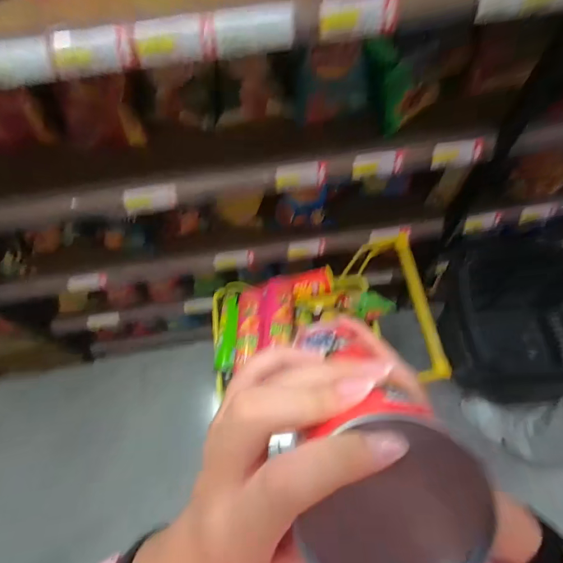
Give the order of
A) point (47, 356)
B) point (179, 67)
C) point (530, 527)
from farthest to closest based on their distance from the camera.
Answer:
point (47, 356) → point (179, 67) → point (530, 527)

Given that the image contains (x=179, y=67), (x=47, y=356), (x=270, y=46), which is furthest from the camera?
(x=47, y=356)

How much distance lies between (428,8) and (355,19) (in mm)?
110

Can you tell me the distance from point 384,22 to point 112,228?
2.220ft

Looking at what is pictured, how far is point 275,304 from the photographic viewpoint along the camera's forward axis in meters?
0.84

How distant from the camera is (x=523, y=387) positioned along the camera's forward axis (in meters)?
1.43

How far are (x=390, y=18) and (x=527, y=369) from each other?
1.40 m

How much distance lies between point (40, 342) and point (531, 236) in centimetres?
168.2

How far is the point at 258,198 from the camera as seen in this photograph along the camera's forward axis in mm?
881

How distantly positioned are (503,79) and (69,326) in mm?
1309

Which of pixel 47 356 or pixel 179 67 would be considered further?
pixel 47 356

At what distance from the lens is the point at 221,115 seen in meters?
0.70

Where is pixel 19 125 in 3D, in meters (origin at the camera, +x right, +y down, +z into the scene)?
(-0.474, -0.281, 0.664)

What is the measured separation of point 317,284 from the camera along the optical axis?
93.9 cm

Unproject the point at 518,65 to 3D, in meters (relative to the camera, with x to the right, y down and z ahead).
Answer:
(0.419, -0.382, 0.651)

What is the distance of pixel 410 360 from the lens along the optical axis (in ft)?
4.32

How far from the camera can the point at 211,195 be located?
0.86 m

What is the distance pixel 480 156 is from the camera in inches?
27.07

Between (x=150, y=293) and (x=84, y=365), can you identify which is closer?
(x=150, y=293)

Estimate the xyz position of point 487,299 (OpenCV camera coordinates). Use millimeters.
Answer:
(808, 69, 1441)

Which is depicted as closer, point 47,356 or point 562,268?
point 562,268

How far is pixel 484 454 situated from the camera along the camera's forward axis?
4.027 feet

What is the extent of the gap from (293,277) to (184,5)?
1.849 ft
